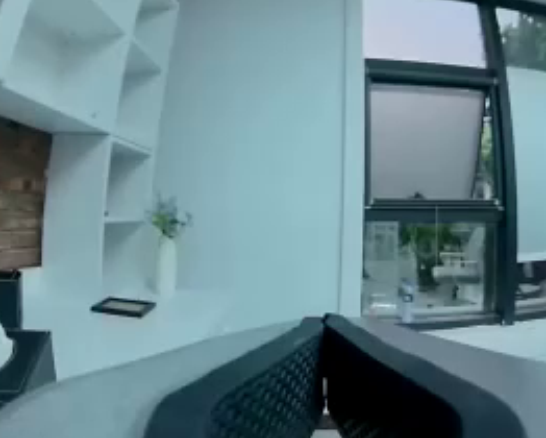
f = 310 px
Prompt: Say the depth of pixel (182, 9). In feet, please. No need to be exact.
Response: 5 ft

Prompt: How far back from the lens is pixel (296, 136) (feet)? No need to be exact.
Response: 5 ft

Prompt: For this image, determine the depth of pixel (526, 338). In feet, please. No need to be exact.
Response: 4 ft

